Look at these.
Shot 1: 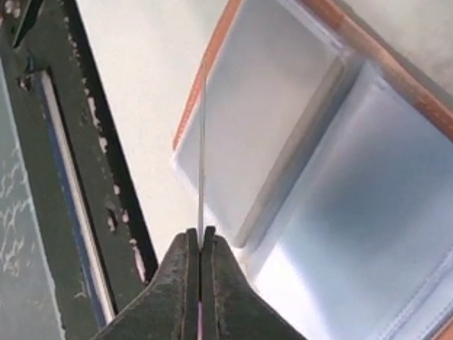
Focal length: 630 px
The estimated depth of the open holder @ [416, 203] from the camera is 18.1 cm.
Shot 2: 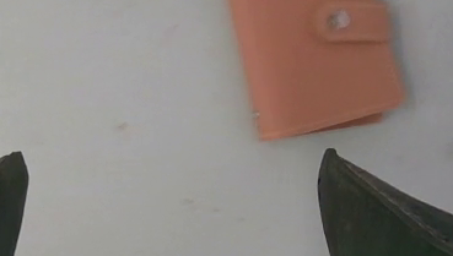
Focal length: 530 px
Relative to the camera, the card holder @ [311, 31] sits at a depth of 28.3 cm.
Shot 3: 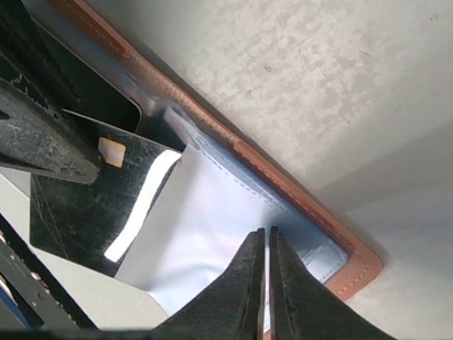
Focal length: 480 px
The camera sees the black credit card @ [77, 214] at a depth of 17.8 cm.
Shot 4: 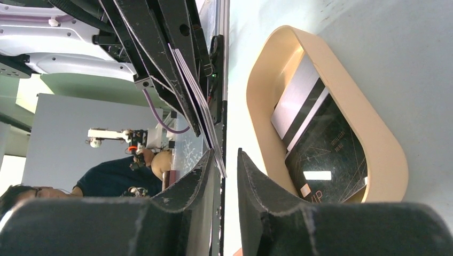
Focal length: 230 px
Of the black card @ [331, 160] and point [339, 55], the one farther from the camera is point [339, 55].
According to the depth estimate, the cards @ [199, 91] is 18.0 cm from the camera.
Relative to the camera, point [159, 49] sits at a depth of 17.1 cm.
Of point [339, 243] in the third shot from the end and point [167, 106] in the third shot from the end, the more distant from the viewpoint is point [167, 106] in the third shot from the end.
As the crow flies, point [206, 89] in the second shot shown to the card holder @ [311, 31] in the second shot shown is 6.6 cm.
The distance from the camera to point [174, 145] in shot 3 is 15.3 cm.
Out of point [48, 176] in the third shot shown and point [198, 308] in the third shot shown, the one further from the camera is point [48, 176] in the third shot shown.
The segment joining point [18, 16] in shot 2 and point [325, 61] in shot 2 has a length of 17.4 cm.
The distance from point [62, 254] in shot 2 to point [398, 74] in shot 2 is 21.2 cm.
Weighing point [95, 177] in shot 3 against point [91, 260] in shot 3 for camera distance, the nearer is point [95, 177] in shot 3.
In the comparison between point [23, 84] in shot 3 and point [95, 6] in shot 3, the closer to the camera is point [23, 84] in shot 3.
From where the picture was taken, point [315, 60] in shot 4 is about 17.9 cm away.
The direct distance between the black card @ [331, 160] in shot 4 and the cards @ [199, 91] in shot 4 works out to 11.6 cm.
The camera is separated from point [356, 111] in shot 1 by 19.8 cm.
